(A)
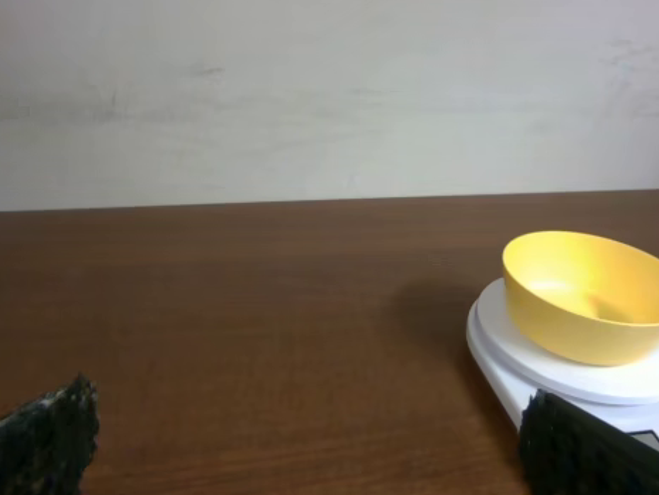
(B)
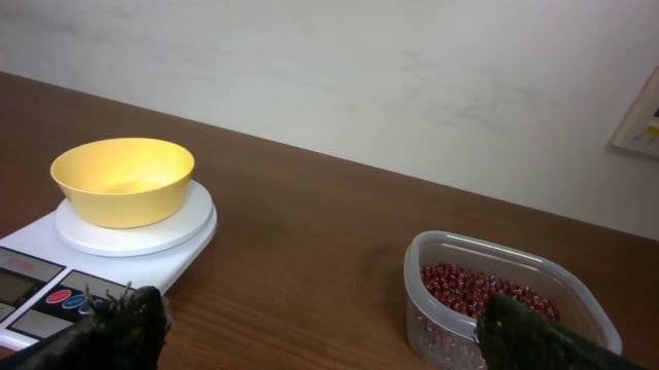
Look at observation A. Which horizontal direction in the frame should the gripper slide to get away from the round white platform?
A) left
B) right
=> A)
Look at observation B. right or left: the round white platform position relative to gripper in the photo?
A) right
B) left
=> B)
